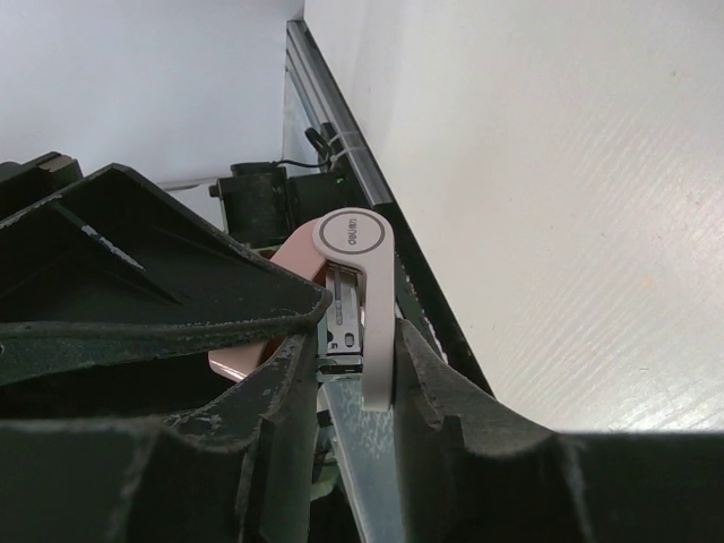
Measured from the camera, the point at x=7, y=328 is 10.6 cm away.
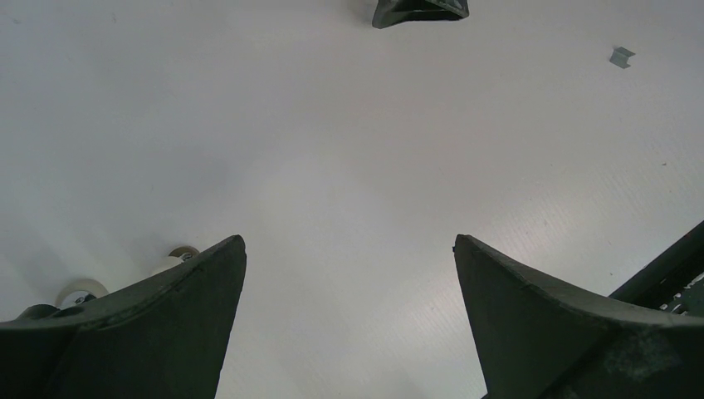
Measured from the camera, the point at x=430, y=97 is 31.8 cm away.
